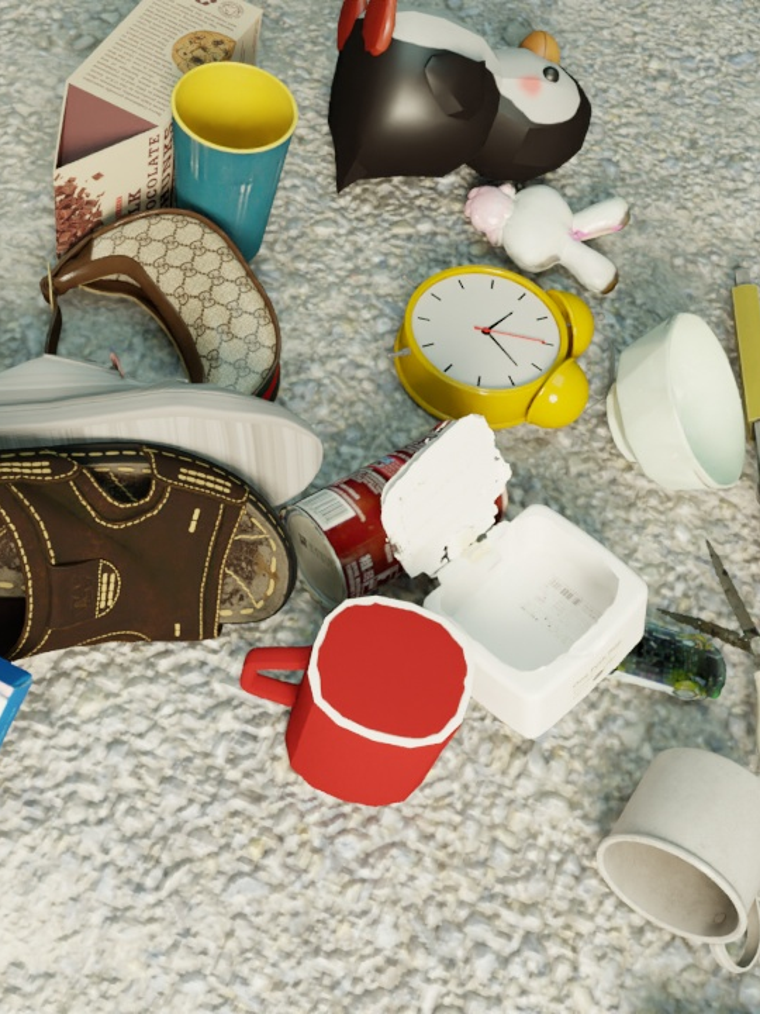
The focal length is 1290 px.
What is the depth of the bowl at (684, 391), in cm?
84.2
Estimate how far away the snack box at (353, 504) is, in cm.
76.7
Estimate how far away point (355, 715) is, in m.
0.649
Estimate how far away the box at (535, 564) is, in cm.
72.3
